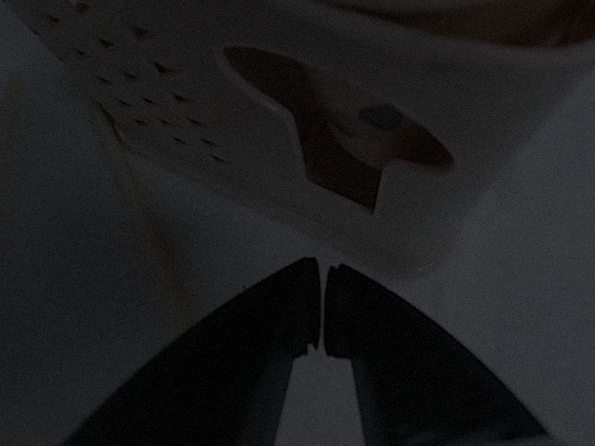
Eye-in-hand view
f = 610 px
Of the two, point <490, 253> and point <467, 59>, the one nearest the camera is point <467, 59>.
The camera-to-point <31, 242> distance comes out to 24 centimetres.
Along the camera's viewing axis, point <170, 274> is 23 centimetres out.
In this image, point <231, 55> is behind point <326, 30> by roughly 4 centimetres.
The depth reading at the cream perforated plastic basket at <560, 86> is 8 centimetres.
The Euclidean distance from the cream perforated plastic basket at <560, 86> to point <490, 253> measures 15 centimetres.
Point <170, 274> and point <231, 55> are 13 centimetres apart.
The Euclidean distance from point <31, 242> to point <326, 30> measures 19 centimetres.
